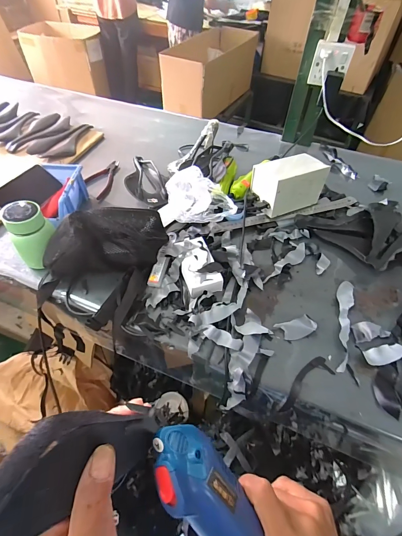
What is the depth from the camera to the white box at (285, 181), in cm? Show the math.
Edge pixels: (251, 182), (325, 182)
Actual span across the line of sight ≈ 17.4 cm
Span in pixels = 325 - 251 = 74 px
Focal length ≈ 280 px
Distance = focal length * actual span / span in pixels = 280 * 17.4 / 74 = 65.8 cm
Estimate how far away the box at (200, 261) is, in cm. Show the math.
Edge pixels: (190, 239), (211, 293)
Actual span across the line of sight ≈ 11.2 cm
Span in pixels = sqrt((211 - 190)^2 + (293 - 239)^2) = 58 px
Distance = focal length * actual span / span in pixels = 280 * 11.2 / 58 = 54.1 cm
